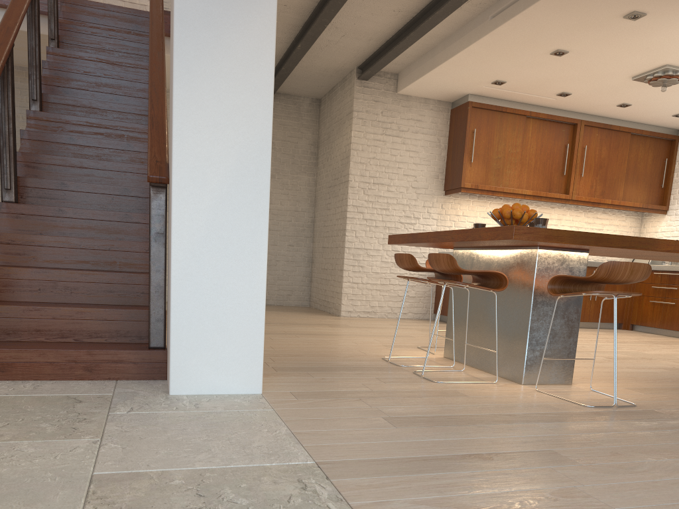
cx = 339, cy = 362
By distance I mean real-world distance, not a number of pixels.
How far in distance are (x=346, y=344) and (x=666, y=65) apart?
14.1 ft

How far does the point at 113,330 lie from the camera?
320 centimetres

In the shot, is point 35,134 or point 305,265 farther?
point 305,265

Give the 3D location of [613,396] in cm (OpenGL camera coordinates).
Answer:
(158, -20, -335)

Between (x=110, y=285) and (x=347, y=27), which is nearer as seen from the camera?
(x=110, y=285)

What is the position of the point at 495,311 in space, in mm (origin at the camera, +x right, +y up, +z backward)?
(949, 306, -3513)

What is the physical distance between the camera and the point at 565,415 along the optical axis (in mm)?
2844

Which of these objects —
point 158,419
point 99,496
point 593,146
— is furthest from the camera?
point 593,146

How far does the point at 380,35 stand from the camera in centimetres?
601

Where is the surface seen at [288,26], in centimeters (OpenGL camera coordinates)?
(-52, 344, -592)

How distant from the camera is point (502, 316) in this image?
3763 millimetres

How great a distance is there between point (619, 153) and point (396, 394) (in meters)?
6.63

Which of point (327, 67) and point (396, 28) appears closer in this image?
point (396, 28)

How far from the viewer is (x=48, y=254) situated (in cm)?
348

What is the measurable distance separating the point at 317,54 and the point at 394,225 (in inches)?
86.1

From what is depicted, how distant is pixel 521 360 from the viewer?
11.7 feet

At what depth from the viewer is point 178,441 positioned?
208 cm

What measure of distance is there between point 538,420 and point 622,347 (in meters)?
3.83

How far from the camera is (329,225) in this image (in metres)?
7.98

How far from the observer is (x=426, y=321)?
7.56 m

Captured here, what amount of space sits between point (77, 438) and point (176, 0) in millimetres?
1889

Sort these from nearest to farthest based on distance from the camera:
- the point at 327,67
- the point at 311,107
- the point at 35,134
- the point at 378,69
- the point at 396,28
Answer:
the point at 35,134 → the point at 396,28 → the point at 378,69 → the point at 327,67 → the point at 311,107

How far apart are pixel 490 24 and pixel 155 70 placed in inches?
126
